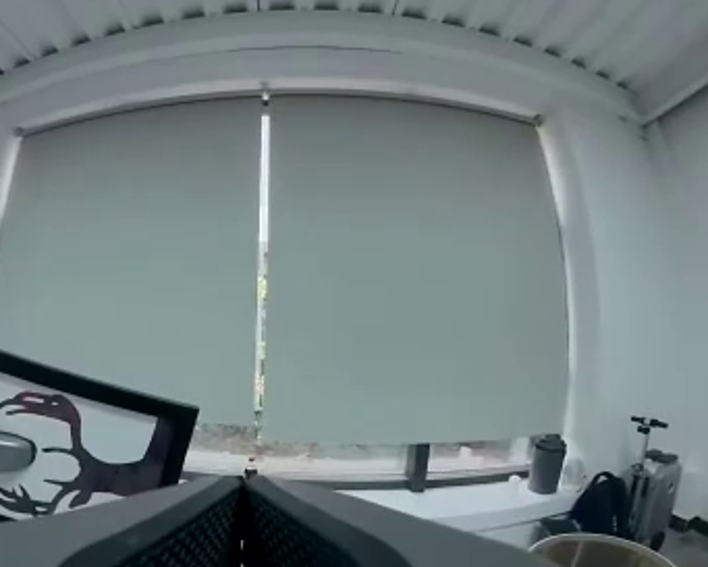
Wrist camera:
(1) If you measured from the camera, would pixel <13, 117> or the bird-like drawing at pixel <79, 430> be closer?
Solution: The bird-like drawing at pixel <79, 430>.
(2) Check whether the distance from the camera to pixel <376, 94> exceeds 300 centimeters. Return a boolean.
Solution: False
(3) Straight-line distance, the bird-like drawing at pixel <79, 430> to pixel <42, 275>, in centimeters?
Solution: 181.1 centimeters.
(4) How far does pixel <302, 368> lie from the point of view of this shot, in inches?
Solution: 56.0 inches.
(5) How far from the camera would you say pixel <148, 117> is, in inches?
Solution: 57.9 inches.
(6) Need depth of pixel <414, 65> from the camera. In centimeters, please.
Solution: 169.3 centimeters.
